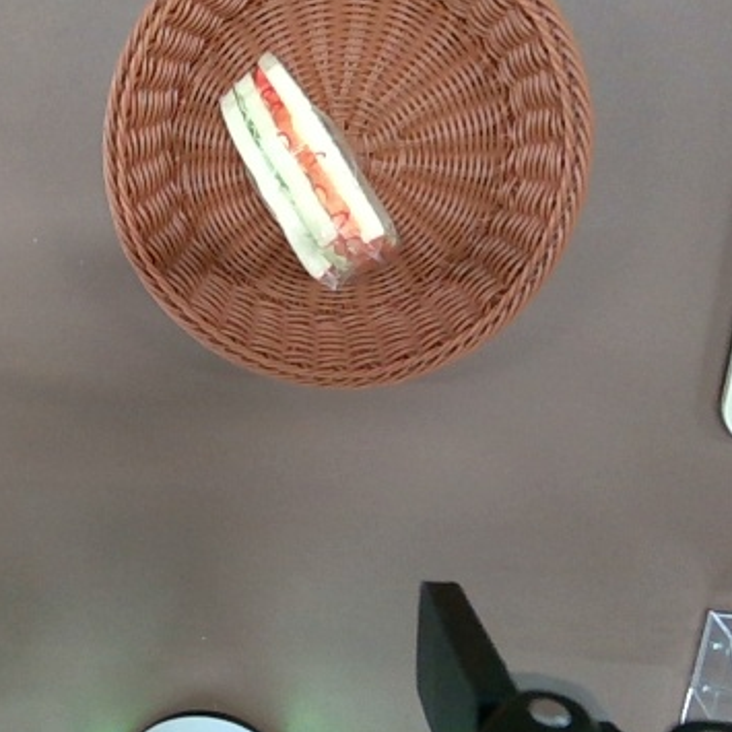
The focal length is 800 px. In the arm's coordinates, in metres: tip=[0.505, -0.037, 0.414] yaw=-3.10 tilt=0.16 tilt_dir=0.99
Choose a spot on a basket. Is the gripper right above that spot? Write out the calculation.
Basket: at (489, 81)
Where the gripper would land: (281, 242)
Offset right in the picture: about 0.131 m
Offset up in the picture: about 0.104 m
Picture right, in the arm's axes = (cos(yaw), sin(yaw)) = (cos(-3.10), sin(-3.10)) = (-0.999, -0.042)
Picture up, in the arm's axes = (-sin(yaw), cos(yaw)) = (0.042, -0.999)
Move = offset right * picture right + offset up * picture up = 0.131 * (-0.999, -0.042) + 0.104 * (0.042, -0.999) = (-0.127, -0.109) m
Goal = tip + move = (0.505, -0.037) + (-0.127, -0.109) = (0.378, -0.146) m
Length of the move = sqrt((-0.127)^2 + (-0.109)^2) = 0.167 m
Lined up (within 0.02 m)? 0.167 >= 0.02, so no
